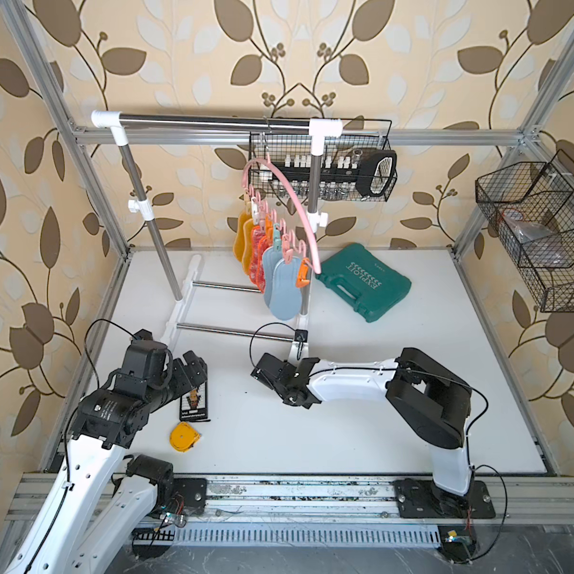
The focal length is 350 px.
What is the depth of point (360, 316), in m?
1.044
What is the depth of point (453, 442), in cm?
48.6
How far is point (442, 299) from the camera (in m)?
1.094
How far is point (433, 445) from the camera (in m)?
0.524
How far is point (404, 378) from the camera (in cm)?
53.5
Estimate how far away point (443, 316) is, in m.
1.051
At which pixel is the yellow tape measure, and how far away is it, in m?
(182, 437), 0.824 m
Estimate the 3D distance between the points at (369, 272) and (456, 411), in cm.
63.5
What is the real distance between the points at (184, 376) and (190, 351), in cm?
5.1
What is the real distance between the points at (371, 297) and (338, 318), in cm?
11.6
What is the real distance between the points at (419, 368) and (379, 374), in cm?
6.0
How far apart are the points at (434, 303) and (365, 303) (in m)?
0.231
